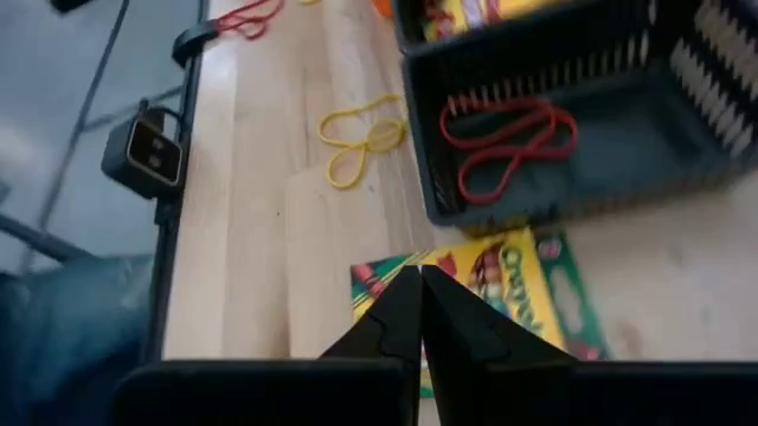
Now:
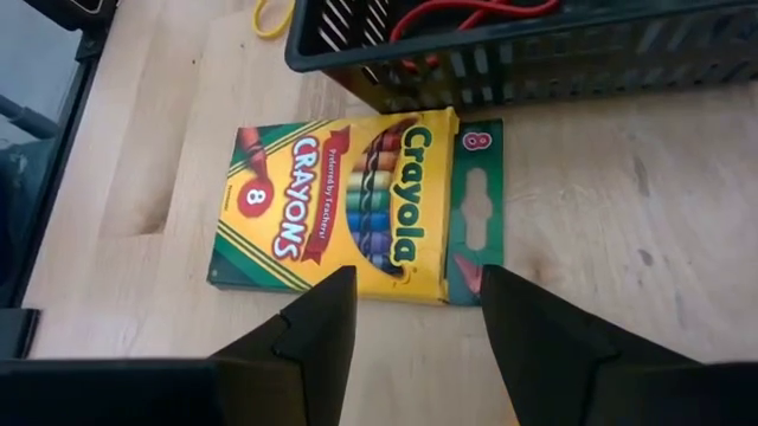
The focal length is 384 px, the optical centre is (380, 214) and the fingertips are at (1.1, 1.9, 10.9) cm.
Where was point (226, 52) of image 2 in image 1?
[307, 203]
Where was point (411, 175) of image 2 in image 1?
[517, 284]
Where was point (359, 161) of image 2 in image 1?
[470, 279]
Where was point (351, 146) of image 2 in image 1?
[458, 267]
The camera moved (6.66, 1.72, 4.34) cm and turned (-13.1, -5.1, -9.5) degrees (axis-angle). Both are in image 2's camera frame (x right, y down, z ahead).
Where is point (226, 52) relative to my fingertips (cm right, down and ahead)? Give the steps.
Same point in image 1: (307, 203)
Lens distortion: small
Without the rotation = (307, 203) rotated by (13.1, 5.1, 9.5) degrees = (350, 104)
Parallax in x = 350 - 226 = 124 px
Pixels from centre = 350 - 380 = -30 px
Depth = (focal length × move right - pixels from centre × move ahead) / parallax = (384 × 6.66 - (-30) × 4.34) / 124 = (2557.44 - (-130.2)) / 124 = 2687.64 / 124 = 21.7 cm
Right of the camera = (x - centre x) × depth / focal length = (226 - 380) × 21.7 / 384 = -8.7 cm
Down from the camera = (y - centre y) × depth / focal length = (52 - 214) × 21.7 / 384 = -9.2 cm
Offset = (right, down, depth) - fingertips = (-8.7, -9.2, 21.7) - (1.1, 1.9, 10.9) = (-9.8, -11.1, 10.8) cm
Would closing now pinch that exact spot? no
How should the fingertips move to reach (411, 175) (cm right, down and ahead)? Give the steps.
Same point in image 1: (517, 284)
Lens distortion: small
Without the rotation = (517, 284) rotated by (13.1, 5.1, 9.5) degrees = (547, 221)
Parallax in x = 547 - 411 = 136 px
Pixels from centre = 547 - 380 = 167 px
Depth = (focal length × move right - pixels from centre × move ahead) / parallax = (384 × 6.66 - 167 × 4.34) / 136 = (2557.44 - 724.78) / 136 = 1832.66 / 136 = 13.5 cm
Right of the camera = (x - centre x) × depth / focal length = (411 - 380) × 13.5 / 384 = 1.1 cm
Down from the camera = (y - centre y) × depth / focal length = (175 - 214) × 13.5 / 384 = -1.4 cm
Offset = (right, down, depth) - fingertips = (1.1, -1.4, 13.5) - (1.1, 1.9, 10.9) = (0.0, -3.3, 2.6) cm
Would closing now pinch that exact spot? no
